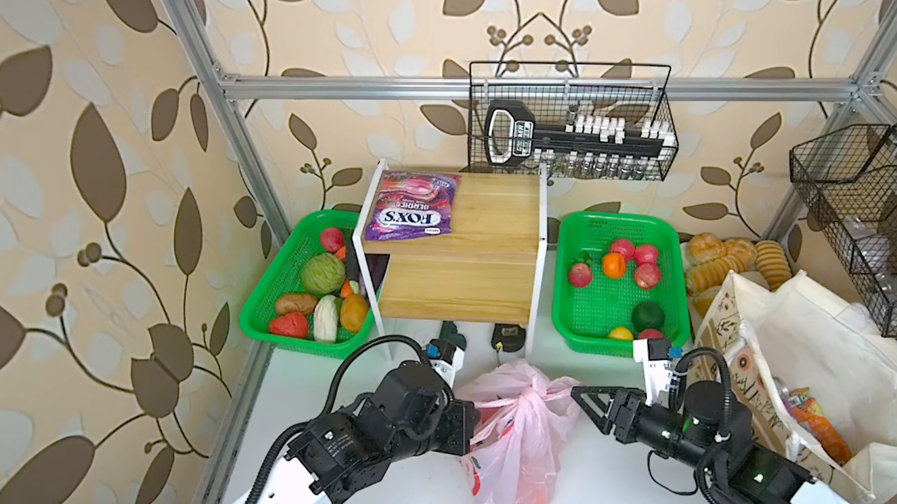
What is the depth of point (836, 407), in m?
0.81
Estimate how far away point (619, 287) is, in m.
1.15
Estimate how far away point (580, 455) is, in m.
0.88
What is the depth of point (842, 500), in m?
0.53
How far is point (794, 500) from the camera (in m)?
0.53
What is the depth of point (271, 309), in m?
1.05
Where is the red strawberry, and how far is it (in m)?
(286, 324), 0.997 m
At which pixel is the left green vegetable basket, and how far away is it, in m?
(313, 299), 1.067 m
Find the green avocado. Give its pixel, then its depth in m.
(644, 316), 1.028 m
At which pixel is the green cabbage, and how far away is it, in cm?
(323, 272), 105.8 cm
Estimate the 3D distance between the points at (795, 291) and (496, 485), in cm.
54.8
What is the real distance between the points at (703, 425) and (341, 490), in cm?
39.1
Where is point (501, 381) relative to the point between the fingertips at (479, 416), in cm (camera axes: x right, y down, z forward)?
3.2, -4.4, 4.2
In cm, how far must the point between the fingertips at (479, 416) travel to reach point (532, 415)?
8.7
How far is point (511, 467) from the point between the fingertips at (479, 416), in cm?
8.7
